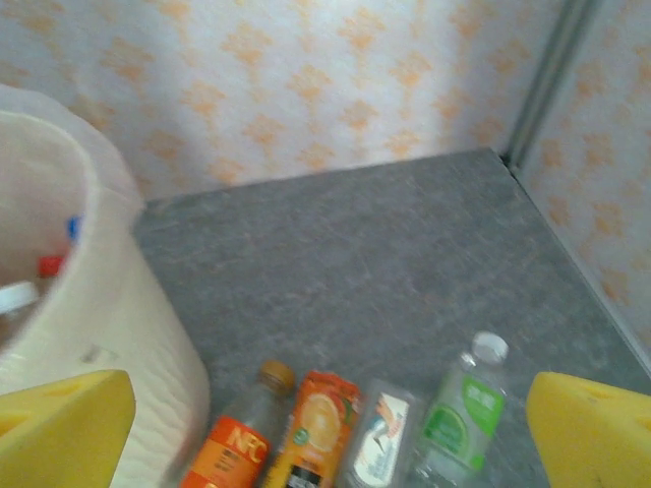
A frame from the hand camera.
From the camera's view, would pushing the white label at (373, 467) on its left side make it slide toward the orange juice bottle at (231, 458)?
no
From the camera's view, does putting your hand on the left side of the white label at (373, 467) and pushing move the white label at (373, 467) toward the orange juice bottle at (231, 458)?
no
